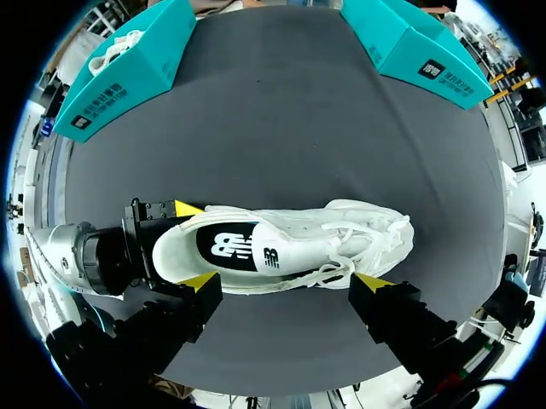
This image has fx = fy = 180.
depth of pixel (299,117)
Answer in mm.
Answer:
236 mm
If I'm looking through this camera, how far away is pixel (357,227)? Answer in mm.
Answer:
159 mm
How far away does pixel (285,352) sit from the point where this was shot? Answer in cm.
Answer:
23.0 cm
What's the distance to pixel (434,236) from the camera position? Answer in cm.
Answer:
24.3 cm
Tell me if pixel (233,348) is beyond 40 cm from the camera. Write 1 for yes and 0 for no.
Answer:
0
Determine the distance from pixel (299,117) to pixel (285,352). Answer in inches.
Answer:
14.7 in
